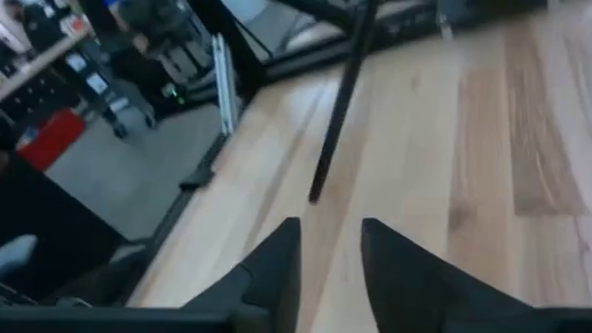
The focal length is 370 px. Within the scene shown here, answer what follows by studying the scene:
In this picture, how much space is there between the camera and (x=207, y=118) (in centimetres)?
64.7

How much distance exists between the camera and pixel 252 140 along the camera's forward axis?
0.513 m

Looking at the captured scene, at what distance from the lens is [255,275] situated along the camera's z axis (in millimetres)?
69

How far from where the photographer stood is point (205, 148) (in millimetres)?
562

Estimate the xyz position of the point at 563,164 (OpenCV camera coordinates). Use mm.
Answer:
(188, -2, 259)

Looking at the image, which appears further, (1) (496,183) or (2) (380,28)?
(2) (380,28)

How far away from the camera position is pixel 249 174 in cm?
45.3

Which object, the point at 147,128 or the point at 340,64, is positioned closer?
the point at 340,64

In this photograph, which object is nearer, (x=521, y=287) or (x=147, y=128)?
(x=521, y=287)

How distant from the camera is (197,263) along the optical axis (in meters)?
0.379

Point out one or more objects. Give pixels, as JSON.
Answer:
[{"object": "brush", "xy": [342, 96]}]

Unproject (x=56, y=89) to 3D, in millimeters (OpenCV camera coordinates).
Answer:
(-2135, -686, 3293)

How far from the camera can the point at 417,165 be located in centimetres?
32.7

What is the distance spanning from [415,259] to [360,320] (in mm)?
195

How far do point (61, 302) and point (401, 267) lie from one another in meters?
0.395

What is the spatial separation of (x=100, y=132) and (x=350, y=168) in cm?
367.2

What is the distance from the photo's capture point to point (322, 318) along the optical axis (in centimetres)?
26.7

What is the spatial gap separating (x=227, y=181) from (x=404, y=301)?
1.344 feet
